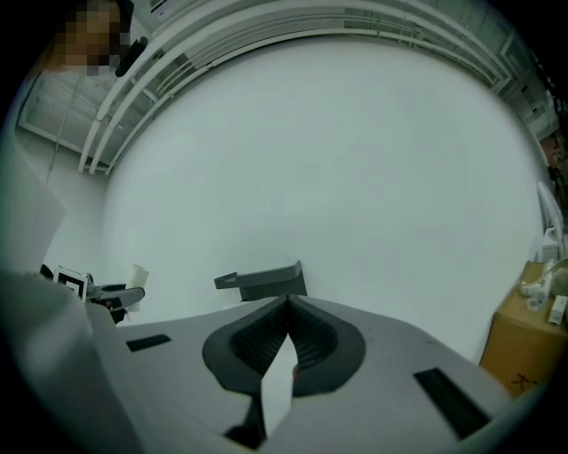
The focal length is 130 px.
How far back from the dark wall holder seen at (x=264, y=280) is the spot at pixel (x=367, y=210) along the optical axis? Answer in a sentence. Along the optical axis, the spot at pixel (x=367, y=210) is offset behind the dark wall holder seen at (x=264, y=280) by 6.5 centimetres.
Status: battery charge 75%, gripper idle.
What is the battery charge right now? The battery charge is 75%.
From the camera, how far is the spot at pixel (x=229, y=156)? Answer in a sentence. The z-distance from the camera to the spot at pixel (x=229, y=156) is 40.0 centimetres.
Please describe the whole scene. A fisheye camera looks past a grey gripper with black ridged parts at a large, pale, mostly bare wall. White pipes or rails run overhead, and a person's blurred face is partly visible at the top left. A brown cardboard box with white items on top stands at the right, and some dark equipment is at the left.
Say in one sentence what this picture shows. It is a wide-angle view past a grey gripper towards a plain pale wall with a dark grey holder-like object on it, with a cardboard box off to the right.
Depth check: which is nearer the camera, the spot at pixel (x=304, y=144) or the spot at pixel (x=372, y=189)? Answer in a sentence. Looking at the spot at pixel (x=304, y=144) and the spot at pixel (x=372, y=189), what sits nearer the lens is the spot at pixel (x=372, y=189).
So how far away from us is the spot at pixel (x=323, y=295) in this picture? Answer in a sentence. The spot at pixel (x=323, y=295) lies at roughly 29.8 centimetres from the camera.
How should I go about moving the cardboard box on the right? Take the loose items off the top first, then lift it with support from underneath.
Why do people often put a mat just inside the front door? It catches dirt and water from shoes so the floor stays cleaner.
